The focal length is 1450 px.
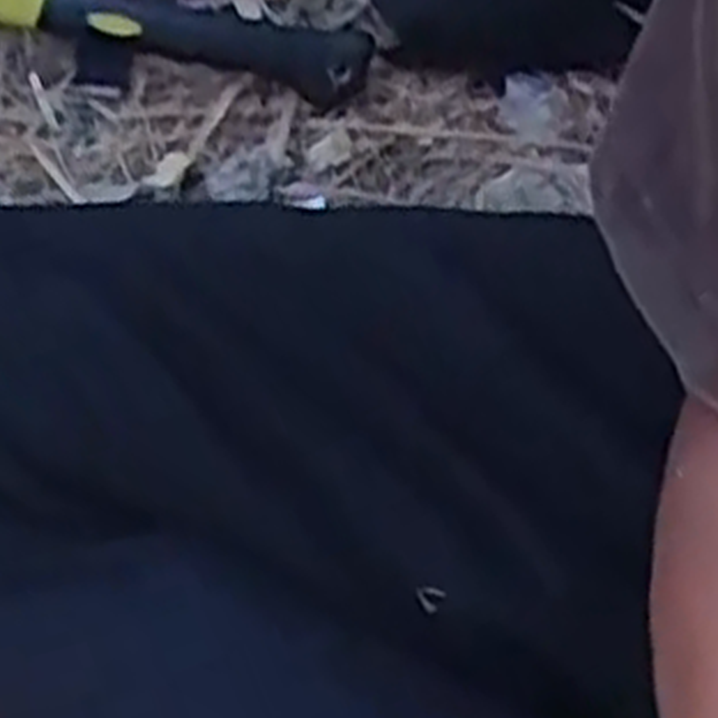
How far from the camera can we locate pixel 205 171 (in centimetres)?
63.0

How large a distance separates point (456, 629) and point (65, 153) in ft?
0.994

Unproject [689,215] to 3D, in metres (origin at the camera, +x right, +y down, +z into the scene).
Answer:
(0.070, -0.030, 0.321)

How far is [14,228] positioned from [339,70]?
24.9cm

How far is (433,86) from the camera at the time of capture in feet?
2.180

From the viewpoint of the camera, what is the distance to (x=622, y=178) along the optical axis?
13.73 inches

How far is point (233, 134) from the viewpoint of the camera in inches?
25.24

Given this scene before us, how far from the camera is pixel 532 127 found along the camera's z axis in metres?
0.634

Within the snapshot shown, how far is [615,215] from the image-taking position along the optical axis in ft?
1.142

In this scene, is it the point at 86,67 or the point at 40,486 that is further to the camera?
the point at 86,67

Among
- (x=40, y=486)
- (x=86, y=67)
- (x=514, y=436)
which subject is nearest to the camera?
(x=40, y=486)

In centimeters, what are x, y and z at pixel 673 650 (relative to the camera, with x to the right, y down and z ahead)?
(6.4, 6.0, 30.1)

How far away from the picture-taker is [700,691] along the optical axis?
0.285 metres

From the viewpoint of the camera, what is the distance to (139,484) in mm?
417

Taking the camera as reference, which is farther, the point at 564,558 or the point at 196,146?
the point at 196,146

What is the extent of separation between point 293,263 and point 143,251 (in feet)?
0.152

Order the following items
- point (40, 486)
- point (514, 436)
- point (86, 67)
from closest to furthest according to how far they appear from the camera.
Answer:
point (40, 486)
point (514, 436)
point (86, 67)

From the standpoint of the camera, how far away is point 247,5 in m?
0.660

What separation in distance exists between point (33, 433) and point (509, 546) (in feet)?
0.473

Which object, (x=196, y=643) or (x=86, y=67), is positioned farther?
(x=86, y=67)

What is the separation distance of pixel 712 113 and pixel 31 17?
0.413 metres

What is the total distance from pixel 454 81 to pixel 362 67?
4.2 centimetres

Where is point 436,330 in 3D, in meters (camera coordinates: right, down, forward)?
(0.024, -0.009, 0.455)
